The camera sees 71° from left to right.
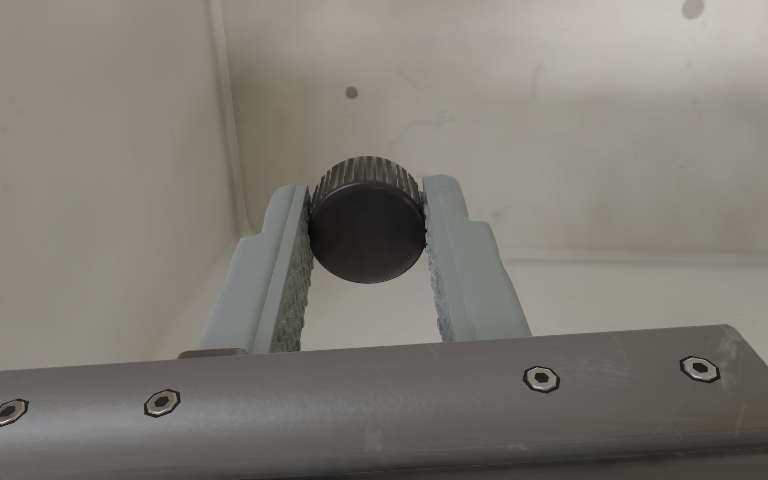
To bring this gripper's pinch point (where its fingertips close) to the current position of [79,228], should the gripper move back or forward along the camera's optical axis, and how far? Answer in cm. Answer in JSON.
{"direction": "forward", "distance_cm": 7.9}

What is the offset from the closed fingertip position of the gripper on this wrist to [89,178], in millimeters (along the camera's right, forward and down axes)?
(-132, 84, -19)

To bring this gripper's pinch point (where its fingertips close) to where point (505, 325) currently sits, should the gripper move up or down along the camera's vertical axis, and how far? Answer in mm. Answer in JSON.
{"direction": "down", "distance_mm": 25}

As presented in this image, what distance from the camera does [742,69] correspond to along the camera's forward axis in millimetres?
370

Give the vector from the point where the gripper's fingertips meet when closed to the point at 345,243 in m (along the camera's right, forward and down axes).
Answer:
(-0.006, -0.013, 0.010)

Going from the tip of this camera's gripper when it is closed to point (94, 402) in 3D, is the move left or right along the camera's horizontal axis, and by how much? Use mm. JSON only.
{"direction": "left", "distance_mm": 34}

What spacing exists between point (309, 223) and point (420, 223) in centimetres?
3.1

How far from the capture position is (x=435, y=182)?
0.153 m

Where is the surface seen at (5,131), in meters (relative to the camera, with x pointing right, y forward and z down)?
(-0.141, 0.199, -0.040)

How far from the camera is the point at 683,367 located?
0.231ft

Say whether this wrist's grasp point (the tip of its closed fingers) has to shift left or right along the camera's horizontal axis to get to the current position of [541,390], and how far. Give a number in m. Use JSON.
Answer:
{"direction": "right", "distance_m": 0.025}

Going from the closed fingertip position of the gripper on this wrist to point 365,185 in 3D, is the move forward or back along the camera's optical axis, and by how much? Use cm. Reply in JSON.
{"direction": "back", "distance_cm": 2.2}

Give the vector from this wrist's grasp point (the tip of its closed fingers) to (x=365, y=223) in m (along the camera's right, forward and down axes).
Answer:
(0.000, -0.016, 0.005)

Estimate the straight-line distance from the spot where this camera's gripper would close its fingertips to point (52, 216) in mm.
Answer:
148

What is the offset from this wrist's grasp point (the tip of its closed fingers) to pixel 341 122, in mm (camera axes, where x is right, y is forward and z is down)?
(-27, 234, -78)

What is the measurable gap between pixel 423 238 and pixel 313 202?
3.3 centimetres

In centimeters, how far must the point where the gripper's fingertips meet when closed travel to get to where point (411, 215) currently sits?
2.2

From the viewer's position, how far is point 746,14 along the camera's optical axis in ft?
1.165

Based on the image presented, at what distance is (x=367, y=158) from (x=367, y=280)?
3.6 cm

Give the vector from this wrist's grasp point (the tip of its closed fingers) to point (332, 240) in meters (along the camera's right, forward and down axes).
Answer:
(-0.009, -0.014, 0.010)
